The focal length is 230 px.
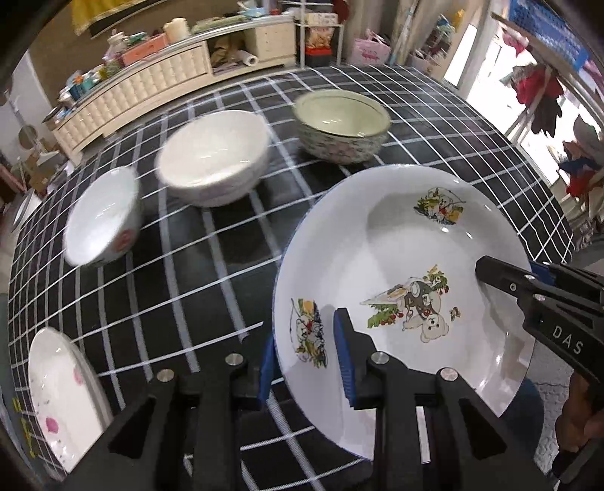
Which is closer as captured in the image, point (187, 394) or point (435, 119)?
point (187, 394)

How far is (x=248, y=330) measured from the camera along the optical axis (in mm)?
168

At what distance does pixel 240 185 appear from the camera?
17.6 centimetres

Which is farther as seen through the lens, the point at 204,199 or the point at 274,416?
the point at 204,199

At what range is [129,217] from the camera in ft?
0.503

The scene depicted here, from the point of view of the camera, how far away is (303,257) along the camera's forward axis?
4.37 inches

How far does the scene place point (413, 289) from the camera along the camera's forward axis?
0.129 meters

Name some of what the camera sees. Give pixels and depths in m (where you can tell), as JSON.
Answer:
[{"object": "black checked table", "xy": [211, 264], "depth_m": 0.189}, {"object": "patterned bowl", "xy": [342, 125], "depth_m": 0.248}, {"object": "cream cabinet", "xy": [151, 79]}, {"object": "plain white bowl", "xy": [213, 157], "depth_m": 0.220}]

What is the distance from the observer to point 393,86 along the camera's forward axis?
0.344 meters

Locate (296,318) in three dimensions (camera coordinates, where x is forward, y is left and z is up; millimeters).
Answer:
(103, 4, -30)

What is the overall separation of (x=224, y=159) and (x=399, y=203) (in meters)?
0.186

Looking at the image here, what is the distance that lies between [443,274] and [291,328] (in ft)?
0.343

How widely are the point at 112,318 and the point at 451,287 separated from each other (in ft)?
0.963

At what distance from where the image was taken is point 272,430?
0.135 meters

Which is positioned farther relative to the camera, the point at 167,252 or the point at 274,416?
the point at 167,252

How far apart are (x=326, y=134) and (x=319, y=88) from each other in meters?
0.222

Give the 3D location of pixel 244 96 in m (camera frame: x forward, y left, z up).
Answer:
(0.310, 0.103, 0.262)

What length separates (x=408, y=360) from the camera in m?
0.115
